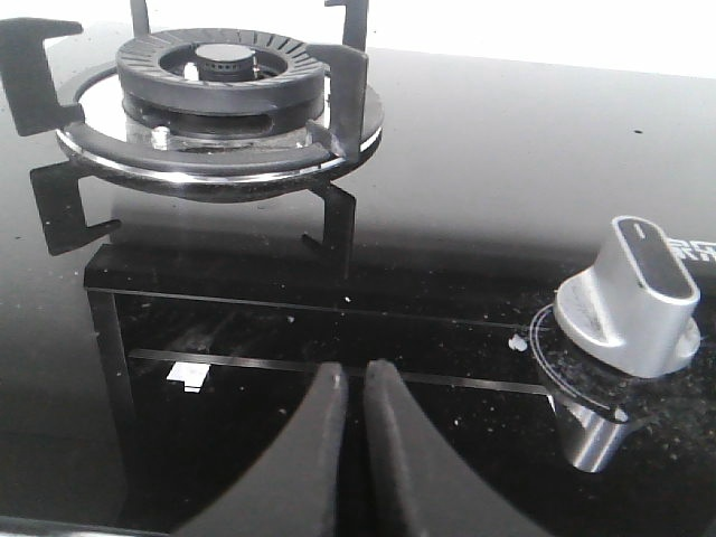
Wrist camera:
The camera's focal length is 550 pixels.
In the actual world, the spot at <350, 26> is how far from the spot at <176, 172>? 16.8 cm.
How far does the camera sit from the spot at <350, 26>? 35.4 cm.
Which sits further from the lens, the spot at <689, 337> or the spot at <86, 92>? The spot at <86, 92>.
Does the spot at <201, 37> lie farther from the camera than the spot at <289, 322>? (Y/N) Y.
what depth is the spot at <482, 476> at 14.3 cm.
